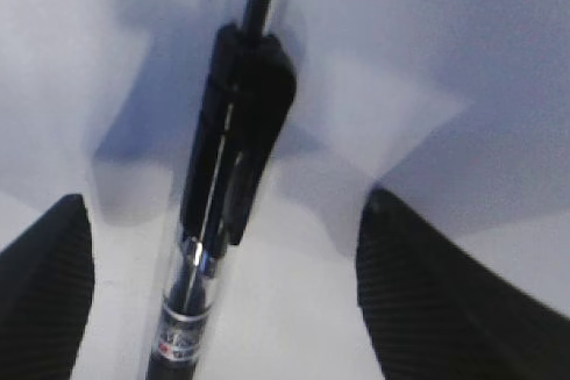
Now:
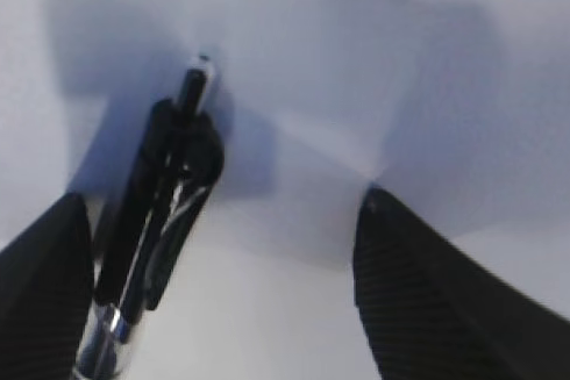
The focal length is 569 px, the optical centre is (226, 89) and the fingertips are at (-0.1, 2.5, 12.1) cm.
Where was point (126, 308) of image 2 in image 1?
[208, 242]
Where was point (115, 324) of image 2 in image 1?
[199, 259]
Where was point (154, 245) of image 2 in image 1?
[229, 178]
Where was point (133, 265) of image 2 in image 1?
[210, 199]
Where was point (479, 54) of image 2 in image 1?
out of view
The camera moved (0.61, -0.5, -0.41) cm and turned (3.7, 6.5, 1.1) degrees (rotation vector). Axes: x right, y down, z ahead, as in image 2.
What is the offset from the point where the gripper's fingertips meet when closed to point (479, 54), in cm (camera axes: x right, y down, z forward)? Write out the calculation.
In image 1: out of view, so can't triangulate
Depth ≈ 10.3 cm
Right of the camera = (x - centre x) × depth / focal length = (479 - 226) × 10.3 / 569 = 4.6 cm
Down from the camera = (y - centre y) × depth / focal length = (54 - 89) × 10.3 / 569 = -0.6 cm
From the fingertips = (right, down, depth) - fingertips = (4.6, -0.6, 10.3) - (-0.1, 2.5, 12.1) = (4.7, -3.1, -1.8) cm
Between the fingers? no
